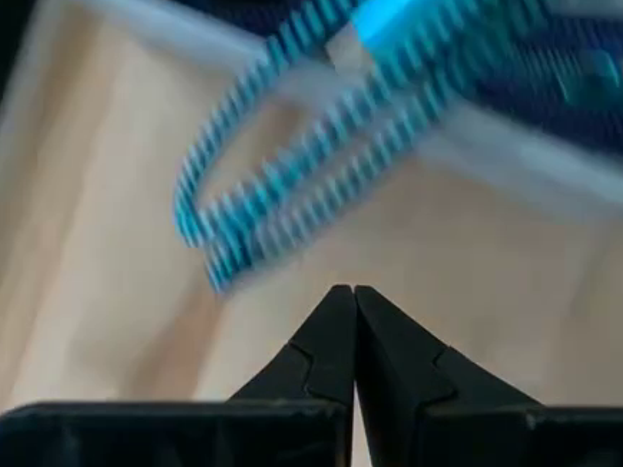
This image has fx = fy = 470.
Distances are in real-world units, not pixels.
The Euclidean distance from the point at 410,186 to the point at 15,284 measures 5 in.
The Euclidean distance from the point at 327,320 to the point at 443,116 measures 3 in.
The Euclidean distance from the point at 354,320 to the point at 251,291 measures 2 in.
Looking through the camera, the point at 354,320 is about 3 in away.
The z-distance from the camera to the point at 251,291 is 5 in.
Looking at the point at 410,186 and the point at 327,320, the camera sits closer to the point at 327,320.
